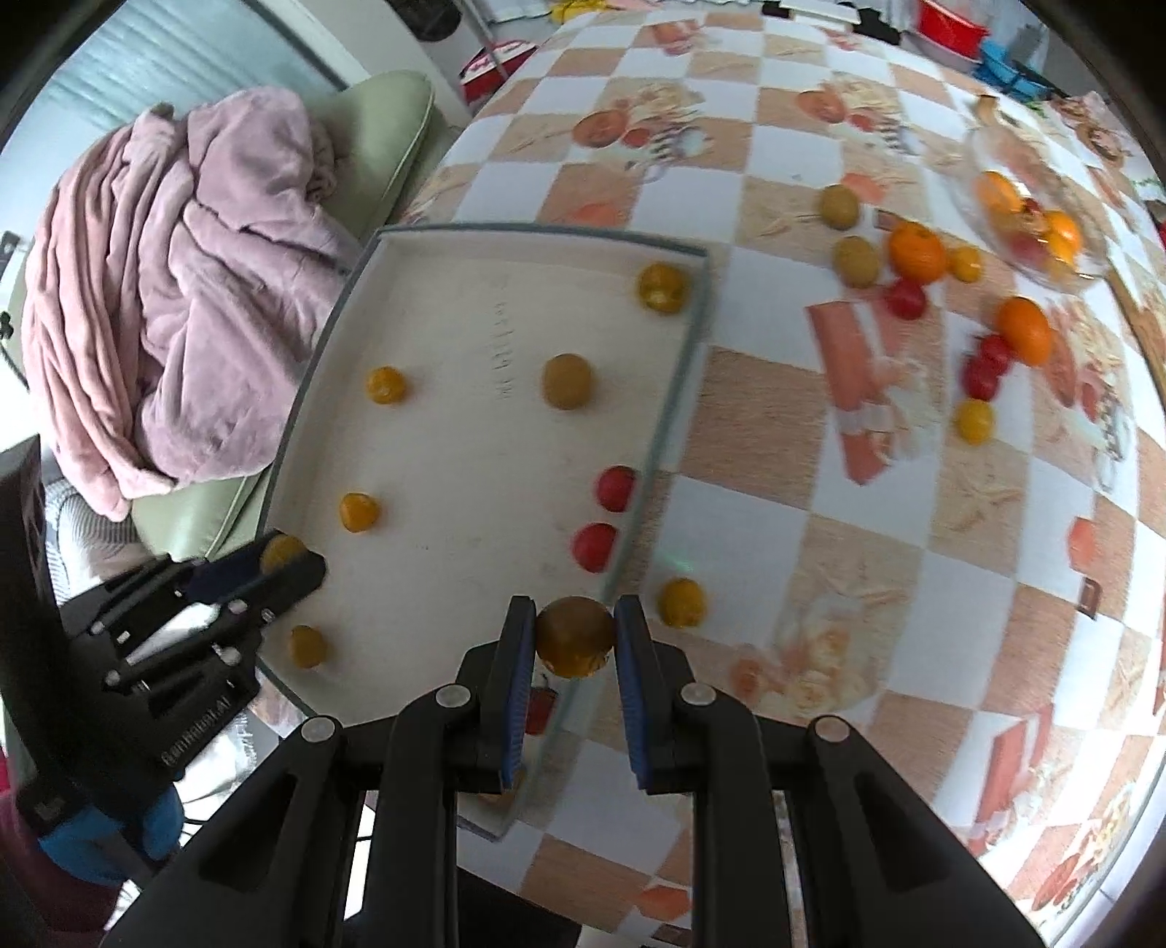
Which side of the image would the white tray seen at [479, 475] move toward on its way to the yellow fruit seen at [682, 604], the left or the right?
A) left B) right
B) right
Assess: is the yellow fruit seen at [682, 604] too wide for a finger spread of 1 cm?
A) Yes B) No
A) Yes
